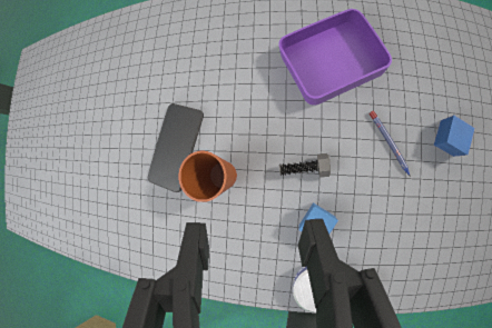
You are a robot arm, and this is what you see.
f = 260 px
To reach the tray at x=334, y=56, the hand has to go right.
Along where the gripper points, the separation between its tips and the cup is 24.6 centimeters.
Measured from the fingertips, the block at x=454, y=136 is 37.9 centimeters away.
The approach-axis offset between the TCP and the cube at x=320, y=214 is 15.7 centimeters.
